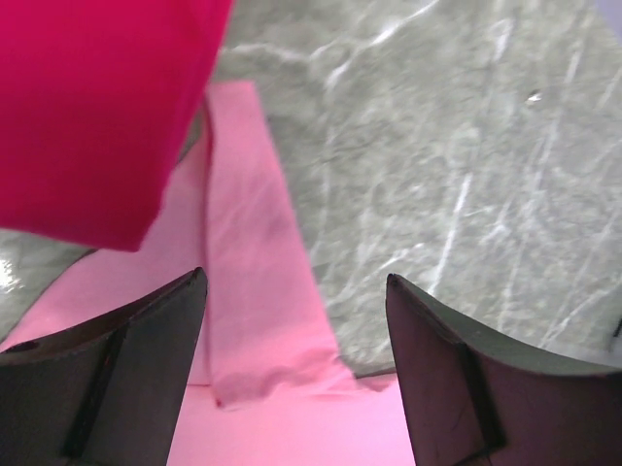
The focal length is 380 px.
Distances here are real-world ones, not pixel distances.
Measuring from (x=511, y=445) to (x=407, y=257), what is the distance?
0.726 ft

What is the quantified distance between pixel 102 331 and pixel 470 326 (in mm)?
86

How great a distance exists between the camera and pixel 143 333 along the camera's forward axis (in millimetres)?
95

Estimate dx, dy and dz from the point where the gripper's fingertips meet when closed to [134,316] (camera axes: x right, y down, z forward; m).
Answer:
(-0.039, 0.003, -0.052)

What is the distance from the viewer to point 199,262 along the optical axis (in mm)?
198

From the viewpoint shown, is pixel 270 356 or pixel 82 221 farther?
pixel 270 356

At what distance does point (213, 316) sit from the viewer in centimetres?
21.1

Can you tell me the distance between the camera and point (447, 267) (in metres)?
0.306

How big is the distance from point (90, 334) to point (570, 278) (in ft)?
1.596

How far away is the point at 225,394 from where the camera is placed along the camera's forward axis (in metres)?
0.229

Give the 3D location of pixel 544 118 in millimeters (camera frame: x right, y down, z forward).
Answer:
(199, -99, 318)

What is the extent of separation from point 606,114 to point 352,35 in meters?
0.312

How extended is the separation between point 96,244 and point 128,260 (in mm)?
67

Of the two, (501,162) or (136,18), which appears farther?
(501,162)

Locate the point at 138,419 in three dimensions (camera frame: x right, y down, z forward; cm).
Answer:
(-4.2, 4.6, 9.3)

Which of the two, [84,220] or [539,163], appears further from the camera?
[539,163]

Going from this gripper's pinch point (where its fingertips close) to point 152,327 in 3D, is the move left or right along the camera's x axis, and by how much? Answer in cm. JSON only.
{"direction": "left", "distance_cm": 3.6}

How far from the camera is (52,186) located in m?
0.101

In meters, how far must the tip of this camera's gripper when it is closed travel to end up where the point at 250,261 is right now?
0.070

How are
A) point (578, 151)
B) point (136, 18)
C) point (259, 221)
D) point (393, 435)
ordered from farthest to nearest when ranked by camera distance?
1. point (578, 151)
2. point (393, 435)
3. point (259, 221)
4. point (136, 18)

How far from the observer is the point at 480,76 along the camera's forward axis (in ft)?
0.872

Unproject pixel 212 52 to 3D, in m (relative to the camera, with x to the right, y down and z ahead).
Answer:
(-0.031, -0.058, 0.120)

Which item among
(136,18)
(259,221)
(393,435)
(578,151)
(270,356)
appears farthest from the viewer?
(578,151)

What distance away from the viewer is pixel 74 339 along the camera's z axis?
0.265 ft

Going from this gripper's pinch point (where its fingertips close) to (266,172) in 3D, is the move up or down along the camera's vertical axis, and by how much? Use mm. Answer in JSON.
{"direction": "up", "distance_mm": 51}

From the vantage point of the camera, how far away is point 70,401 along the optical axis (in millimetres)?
67

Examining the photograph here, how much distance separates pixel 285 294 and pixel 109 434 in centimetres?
15.4
